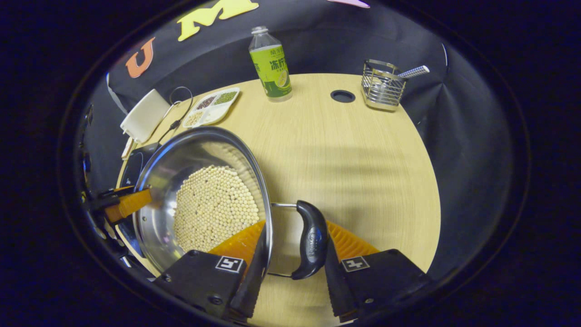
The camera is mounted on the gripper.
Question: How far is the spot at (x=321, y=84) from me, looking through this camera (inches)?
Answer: 12.5 in.

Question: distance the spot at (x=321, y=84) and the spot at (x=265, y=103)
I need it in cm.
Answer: 15.9 cm.

